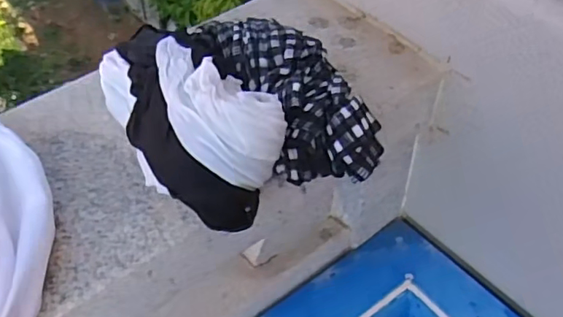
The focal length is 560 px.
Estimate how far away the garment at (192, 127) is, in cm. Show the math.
Opposite edges: (103, 56), (266, 181)
True span ≈ 13.5 cm
Span in pixels = √((266 − 103)² + (181 − 56)²) = 205 px
Distance from the camera = focal length × true span ÷ span in pixels = 560 × 13.5 ÷ 205 = 36.9 cm
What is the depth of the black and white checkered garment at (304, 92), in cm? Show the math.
Opposite edges: (256, 17), (354, 181)
True span ≈ 13.0 cm
Span in pixels = √((354 − 256)² + (181 − 17)²) = 191 px
Distance from the camera = focal length × true span ÷ span in pixels = 560 × 13.0 ÷ 191 = 38.1 cm
